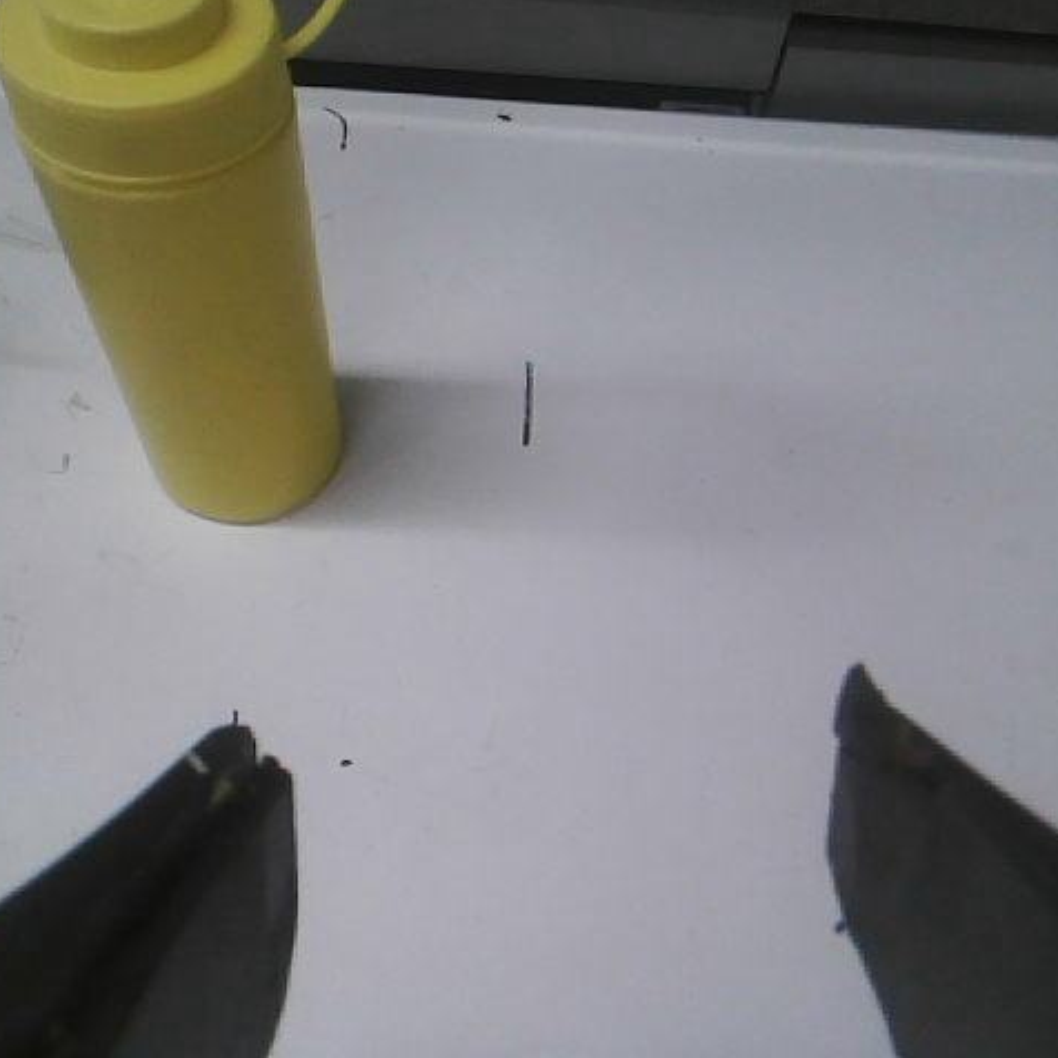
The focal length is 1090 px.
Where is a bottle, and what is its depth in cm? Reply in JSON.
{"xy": [152, 96], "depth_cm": 22.6}
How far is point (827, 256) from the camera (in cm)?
44.8
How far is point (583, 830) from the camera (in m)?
0.312
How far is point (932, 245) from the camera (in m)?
0.457
